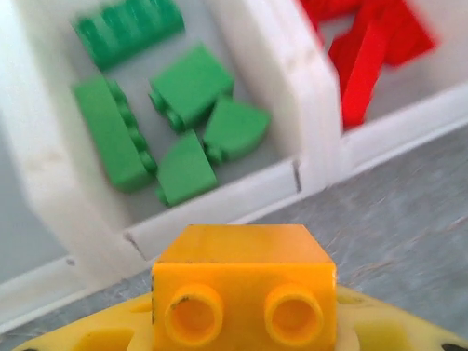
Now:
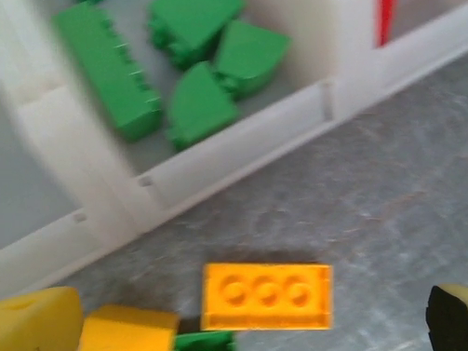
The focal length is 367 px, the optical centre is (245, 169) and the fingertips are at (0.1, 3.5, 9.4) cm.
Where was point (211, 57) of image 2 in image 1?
[204, 124]
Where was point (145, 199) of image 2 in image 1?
[126, 251]
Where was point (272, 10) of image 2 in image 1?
[259, 89]
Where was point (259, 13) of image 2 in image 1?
[250, 90]
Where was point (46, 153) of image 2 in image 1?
[44, 210]
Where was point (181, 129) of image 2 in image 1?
[166, 191]
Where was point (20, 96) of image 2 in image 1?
[28, 163]
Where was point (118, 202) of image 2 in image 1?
[103, 252]
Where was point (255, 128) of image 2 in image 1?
[228, 198]
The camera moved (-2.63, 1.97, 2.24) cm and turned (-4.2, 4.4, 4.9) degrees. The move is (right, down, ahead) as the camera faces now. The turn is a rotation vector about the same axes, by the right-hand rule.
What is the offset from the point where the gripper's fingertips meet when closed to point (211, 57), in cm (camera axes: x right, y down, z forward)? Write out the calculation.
In image 1: (204, 124)
Lens distortion: small
Corrected for the turn = (204, 124) rotated by (4.2, -4.4, -4.9) degrees = (170, 101)
Disparity in y = 101 - 57 = 44 px
Pixels from centre = 101 - 169 = -68 px
Depth = (focal length * move down - pixels from centre * move ahead) / disparity = (367 * 1.97 - (-68) * 2.24) / 44 = (722.99 - (-152.32)) / 44 = 875.31 / 44 = 19.9 cm
Right of the camera = (x - centre x) * depth / focal length = (211 - 245) * 19.9 / 367 = -1.8 cm
Down from the camera = (y - centre y) * depth / focal length = (57 - 169) * 19.9 / 367 = -6.1 cm
Offset = (right, down, depth) - fingertips = (-1.8, -6.1, 19.9) - (0.1, 3.5, 9.4) = (-1.9, -9.6, 10.5) cm
Would closing now pinch that exact spot? no
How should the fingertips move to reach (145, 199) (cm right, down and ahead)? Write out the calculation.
In image 1: (126, 251)
Lens distortion: small
Corrected for the turn = (126, 251) rotated by (4.2, -4.4, -4.9) degrees = (103, 236)
Disparity in x = 103 - 145 = -42 px
Pixels from centre = 103 - 245 = -142 px
Depth = (focal length * move right - pixels from centre * move ahead) / disparity = (367 * (-2.63) - (-142) * 2.24) / (-42) = (-965.21 - (-318.08)) / (-42) = -647.13 / (-42) = 15.4 cm
Right of the camera = (x - centre x) * depth / focal length = (145 - 245) * 15.4 / 367 = -4.2 cm
Down from the camera = (y - centre y) * depth / focal length = (199 - 169) * 15.4 / 367 = 1.3 cm
Offset = (right, down, depth) - fingertips = (-4.2, 1.3, 15.4) - (0.1, 3.5, 9.4) = (-4.3, -2.2, 6.0) cm
Would closing now pinch that exact spot? no
